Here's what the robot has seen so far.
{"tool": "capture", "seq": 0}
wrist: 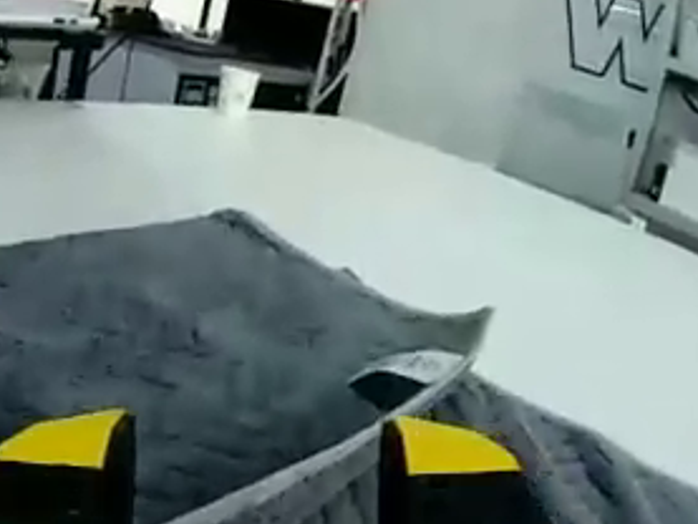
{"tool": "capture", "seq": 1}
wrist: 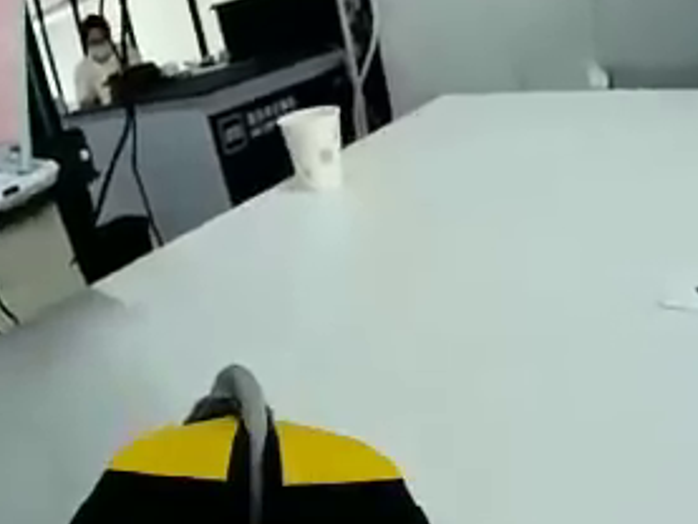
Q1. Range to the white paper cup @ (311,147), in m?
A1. ~0.579 m.

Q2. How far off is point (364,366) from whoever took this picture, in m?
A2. ~0.301 m.

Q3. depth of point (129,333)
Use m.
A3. ~0.371 m.

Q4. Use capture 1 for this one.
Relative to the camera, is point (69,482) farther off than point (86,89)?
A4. No.

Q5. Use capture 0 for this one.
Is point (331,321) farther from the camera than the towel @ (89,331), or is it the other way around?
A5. Point (331,321).

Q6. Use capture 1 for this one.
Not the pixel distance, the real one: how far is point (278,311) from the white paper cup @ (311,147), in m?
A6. ~0.261 m.

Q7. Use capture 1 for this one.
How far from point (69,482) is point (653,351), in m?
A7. ~0.314 m.

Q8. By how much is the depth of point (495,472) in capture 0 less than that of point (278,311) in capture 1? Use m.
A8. 0.286 m.

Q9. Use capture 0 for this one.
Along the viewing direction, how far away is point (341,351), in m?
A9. ~0.278 m.

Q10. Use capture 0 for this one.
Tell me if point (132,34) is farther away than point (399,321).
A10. Yes.

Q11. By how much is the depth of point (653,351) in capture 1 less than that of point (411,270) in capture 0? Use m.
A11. 0.187 m.

